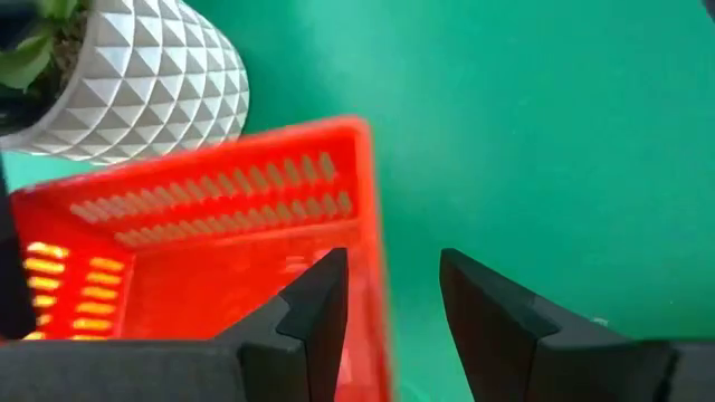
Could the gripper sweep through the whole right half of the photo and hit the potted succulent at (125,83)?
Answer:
No
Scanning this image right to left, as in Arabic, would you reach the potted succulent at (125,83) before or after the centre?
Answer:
After
